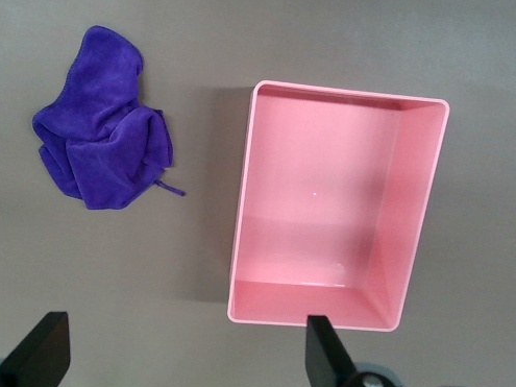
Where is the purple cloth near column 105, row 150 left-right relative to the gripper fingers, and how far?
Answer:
Should be 0.136 m left.
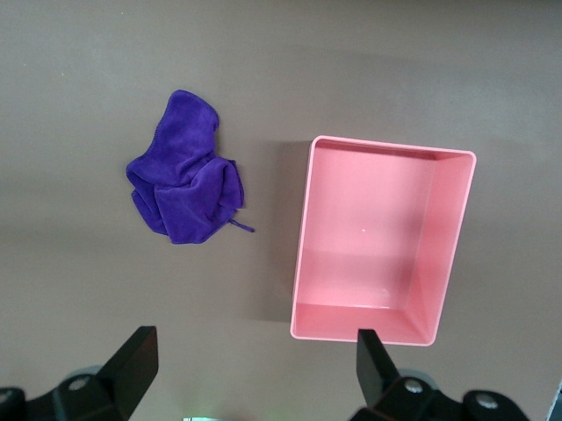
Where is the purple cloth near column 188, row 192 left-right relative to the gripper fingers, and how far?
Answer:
Should be 0.136 m left.
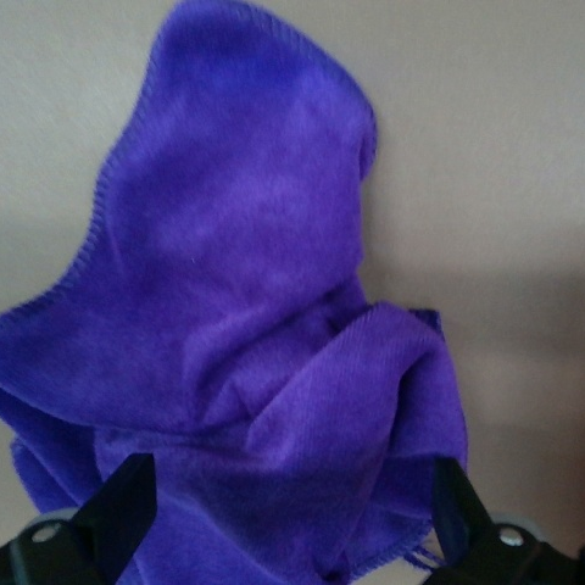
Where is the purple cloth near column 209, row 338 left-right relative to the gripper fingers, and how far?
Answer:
Should be 0.031 m left.
